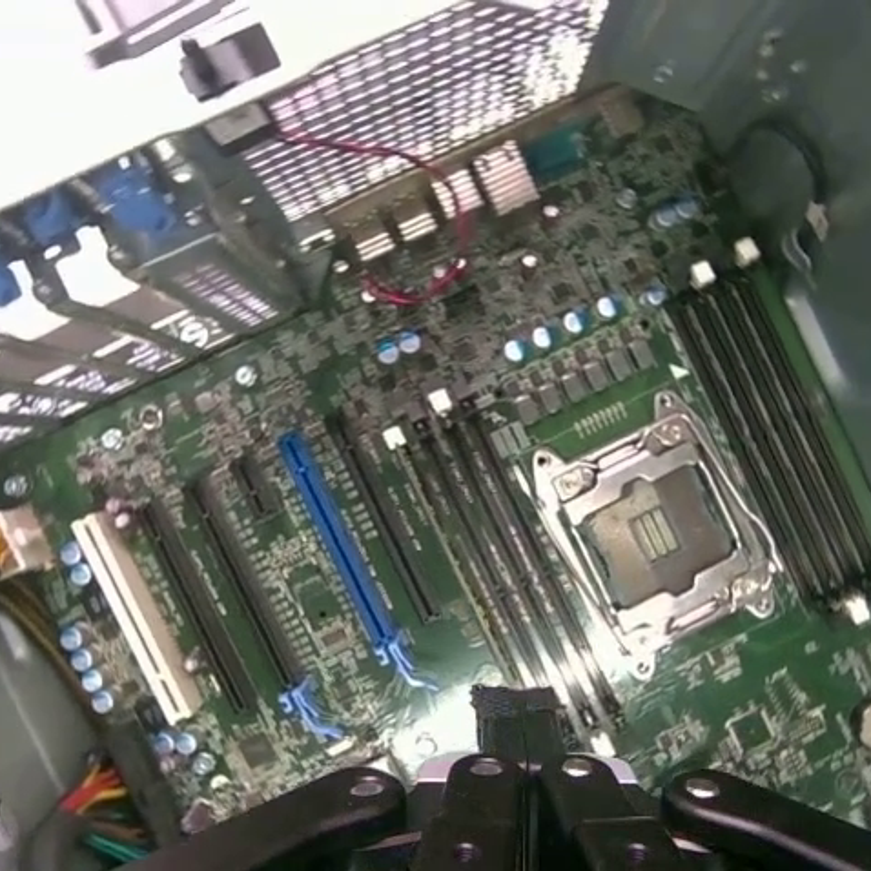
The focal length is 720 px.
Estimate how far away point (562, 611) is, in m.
0.292
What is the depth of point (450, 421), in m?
0.286
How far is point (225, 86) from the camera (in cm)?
14.0
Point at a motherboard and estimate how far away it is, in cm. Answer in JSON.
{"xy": [569, 474], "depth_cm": 28.9}
